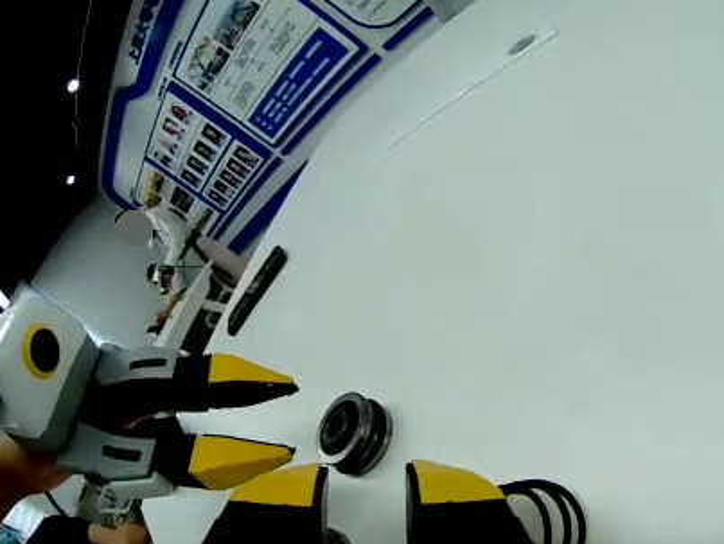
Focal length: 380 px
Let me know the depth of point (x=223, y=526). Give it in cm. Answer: 6.2
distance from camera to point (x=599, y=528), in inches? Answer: 3.1
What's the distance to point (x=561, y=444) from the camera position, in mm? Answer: 109
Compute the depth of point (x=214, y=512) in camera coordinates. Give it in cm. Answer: 27.7
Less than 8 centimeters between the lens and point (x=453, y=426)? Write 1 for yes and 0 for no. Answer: 0
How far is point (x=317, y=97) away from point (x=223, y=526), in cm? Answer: 263.8
